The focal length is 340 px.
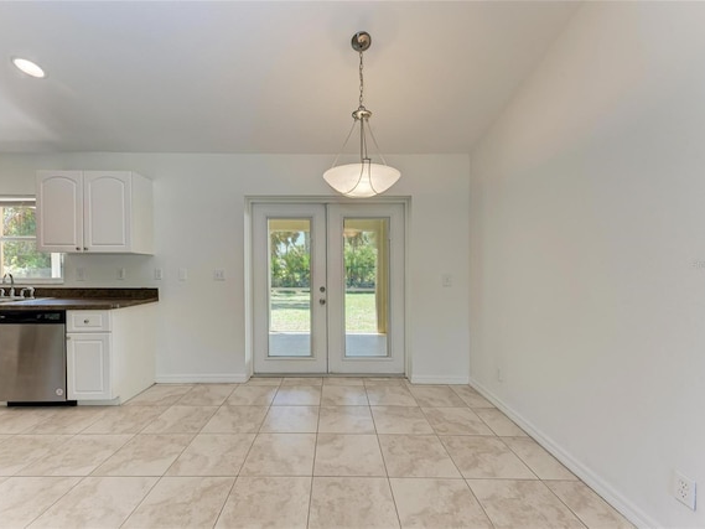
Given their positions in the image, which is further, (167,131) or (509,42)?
(167,131)

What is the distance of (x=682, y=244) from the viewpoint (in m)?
1.46

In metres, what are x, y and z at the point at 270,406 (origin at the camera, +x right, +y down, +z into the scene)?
(-0.71, 1.23, 2.91)

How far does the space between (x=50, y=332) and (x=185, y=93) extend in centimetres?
227

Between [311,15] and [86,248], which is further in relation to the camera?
[86,248]

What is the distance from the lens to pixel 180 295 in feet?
11.4

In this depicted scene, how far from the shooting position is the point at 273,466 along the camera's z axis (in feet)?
6.68

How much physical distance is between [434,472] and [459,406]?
1084 mm

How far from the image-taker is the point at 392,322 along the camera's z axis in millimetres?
3796

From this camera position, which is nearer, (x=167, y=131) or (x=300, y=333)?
(x=167, y=131)

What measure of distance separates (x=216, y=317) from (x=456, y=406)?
2474 millimetres

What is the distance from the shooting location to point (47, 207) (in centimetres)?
300

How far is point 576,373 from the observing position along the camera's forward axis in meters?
2.07

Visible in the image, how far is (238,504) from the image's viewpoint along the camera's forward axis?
1.71 metres

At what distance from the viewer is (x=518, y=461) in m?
2.17

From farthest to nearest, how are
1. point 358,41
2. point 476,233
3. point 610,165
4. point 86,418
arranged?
point 476,233
point 86,418
point 358,41
point 610,165

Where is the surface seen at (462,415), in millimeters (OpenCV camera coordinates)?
(899, 1241, 2827)

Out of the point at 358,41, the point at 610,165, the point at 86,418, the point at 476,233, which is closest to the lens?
the point at 610,165

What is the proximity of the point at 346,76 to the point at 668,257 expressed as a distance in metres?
2.22

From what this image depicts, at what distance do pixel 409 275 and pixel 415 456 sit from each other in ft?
5.95

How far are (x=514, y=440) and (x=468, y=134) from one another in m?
2.60

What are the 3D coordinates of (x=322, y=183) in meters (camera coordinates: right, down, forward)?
(-0.32, -0.84, 3.52)

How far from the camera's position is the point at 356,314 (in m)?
3.80
